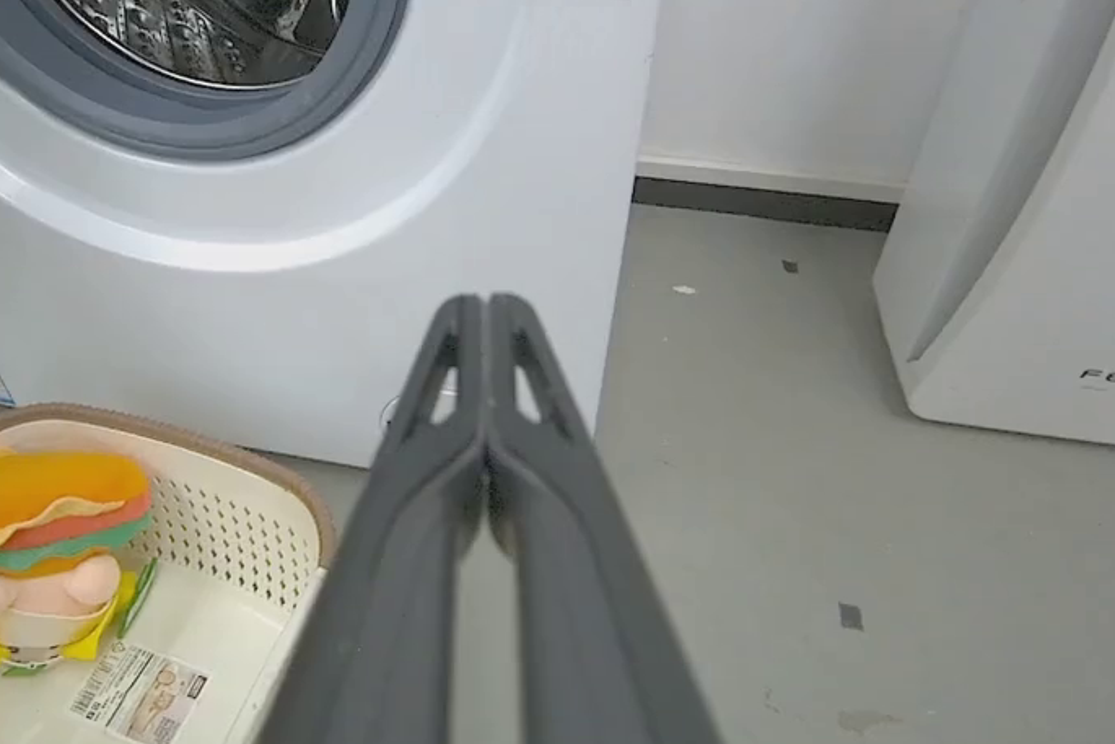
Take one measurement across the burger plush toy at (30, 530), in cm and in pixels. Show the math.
Actual size ~ 15.0 cm
Edge pixels: (30, 455), (30, 669)
Size in the image = 669 - 455 = 214 px
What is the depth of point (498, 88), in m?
0.459
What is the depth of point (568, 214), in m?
0.485
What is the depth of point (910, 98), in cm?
89.3
